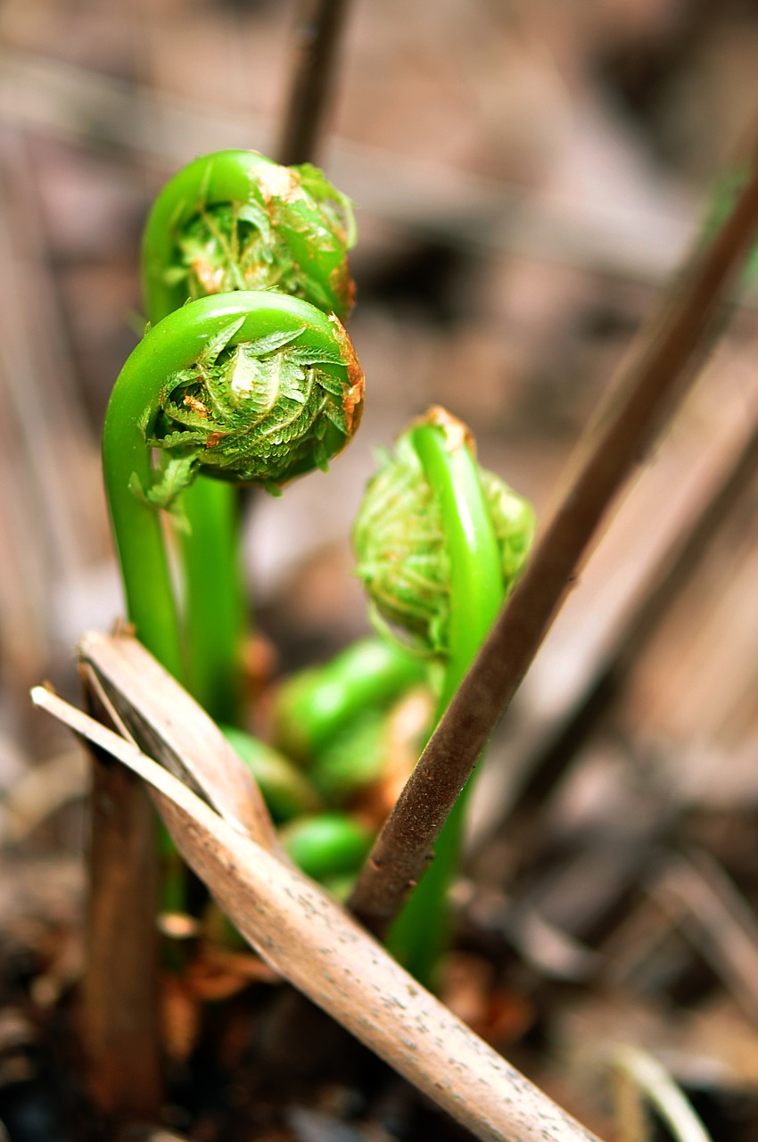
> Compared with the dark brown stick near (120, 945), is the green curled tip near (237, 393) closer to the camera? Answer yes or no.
Yes
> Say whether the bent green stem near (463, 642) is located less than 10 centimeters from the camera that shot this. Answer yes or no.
No
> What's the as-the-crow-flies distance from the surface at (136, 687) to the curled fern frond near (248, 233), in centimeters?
Just about 5.5 centimeters.
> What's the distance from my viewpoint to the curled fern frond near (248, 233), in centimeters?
Looks like 18.2 centimeters.
